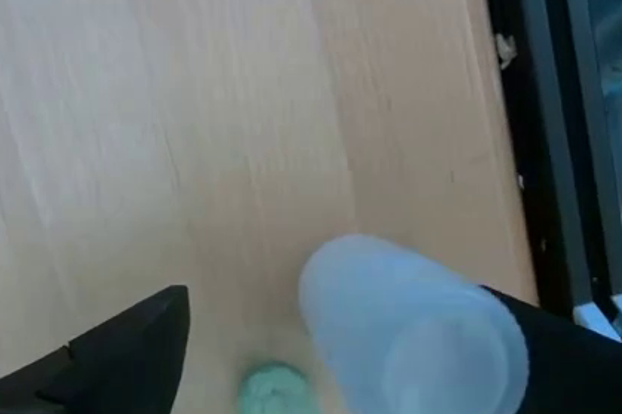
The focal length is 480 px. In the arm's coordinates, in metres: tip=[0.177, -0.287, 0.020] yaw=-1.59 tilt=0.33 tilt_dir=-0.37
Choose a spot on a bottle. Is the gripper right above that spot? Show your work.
Bottle: pixel (416, 334)
Where the gripper would land: (325, 312)
Offset right in the picture ~ 0.007 m
Offset up in the picture ~ 0.004 m
Picture right, in the arm's axes = (cos(yaw), sin(yaw)) = (cos(-1.59), sin(-1.59)) = (-0.019, -1.000)
Picture up, in the arm's axes = (-sin(yaw), cos(yaw)) = (1.000, -0.019)
Move = offset right * picture right + offset up * picture up = 0.007 * (-0.019, -1.000) + 0.004 * (1.000, -0.019) = (0.004, -0.007) m
Goal = tip + move = (0.177, -0.287) + (0.004, -0.007) = (0.181, -0.294) m
Length of the move = sqrt(0.004**2 + (-0.007)**2) = 0.008 m
Lined up (within 0.02 m)? 0.008 < 0.02, so yes
